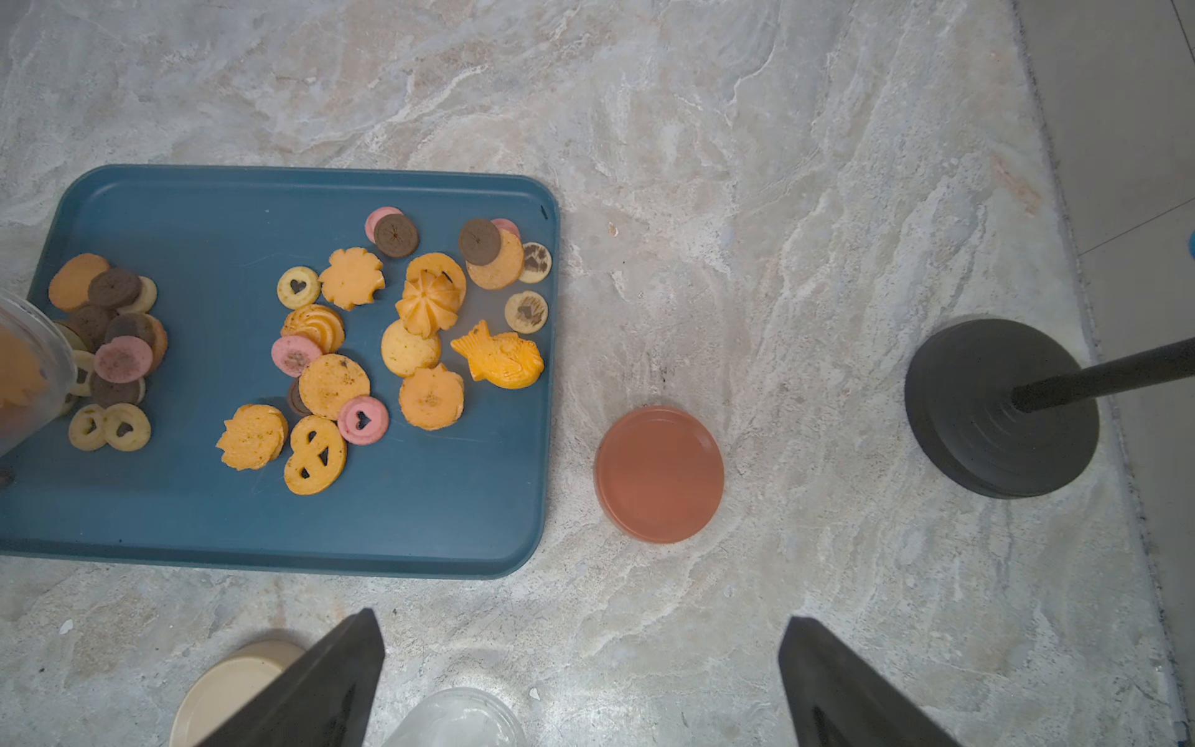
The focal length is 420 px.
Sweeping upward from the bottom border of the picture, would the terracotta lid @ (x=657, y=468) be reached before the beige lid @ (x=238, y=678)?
No
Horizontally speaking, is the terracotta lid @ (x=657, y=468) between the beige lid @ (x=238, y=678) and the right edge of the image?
Yes
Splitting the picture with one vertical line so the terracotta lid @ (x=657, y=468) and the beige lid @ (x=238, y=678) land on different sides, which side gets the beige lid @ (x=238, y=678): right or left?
Left
